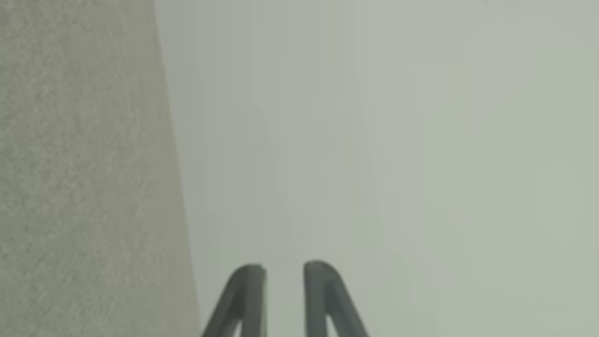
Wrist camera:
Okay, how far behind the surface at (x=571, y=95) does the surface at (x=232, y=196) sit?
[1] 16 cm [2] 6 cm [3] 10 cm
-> [3] 10 cm
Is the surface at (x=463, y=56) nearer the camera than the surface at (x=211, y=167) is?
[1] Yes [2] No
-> [1] Yes
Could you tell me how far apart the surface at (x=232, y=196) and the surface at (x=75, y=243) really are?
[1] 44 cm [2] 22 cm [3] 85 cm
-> [1] 44 cm
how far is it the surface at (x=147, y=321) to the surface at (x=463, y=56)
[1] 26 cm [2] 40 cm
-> [2] 40 cm
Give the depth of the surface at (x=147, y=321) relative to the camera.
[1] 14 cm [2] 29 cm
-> [2] 29 cm
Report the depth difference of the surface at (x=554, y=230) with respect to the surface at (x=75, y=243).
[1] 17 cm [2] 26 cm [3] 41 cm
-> [3] 41 cm
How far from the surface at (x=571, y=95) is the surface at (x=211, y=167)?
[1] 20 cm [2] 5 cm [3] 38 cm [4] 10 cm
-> [3] 38 cm
